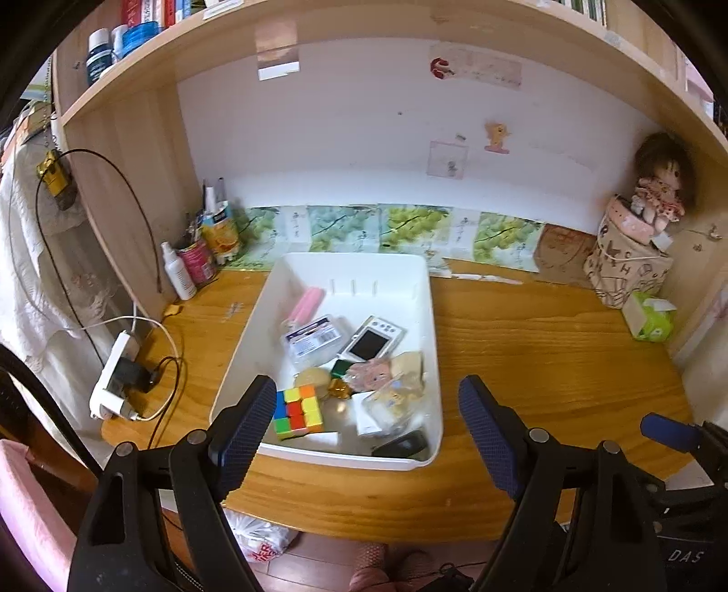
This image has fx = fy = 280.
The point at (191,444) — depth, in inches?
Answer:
2.6 inches
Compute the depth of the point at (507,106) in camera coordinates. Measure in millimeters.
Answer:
359 millimeters
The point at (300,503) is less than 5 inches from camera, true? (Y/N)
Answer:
N
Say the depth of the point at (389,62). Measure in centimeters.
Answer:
34.2 centimeters
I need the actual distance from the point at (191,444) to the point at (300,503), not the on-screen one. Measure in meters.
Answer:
0.270 meters
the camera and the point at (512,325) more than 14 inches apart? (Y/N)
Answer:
Y
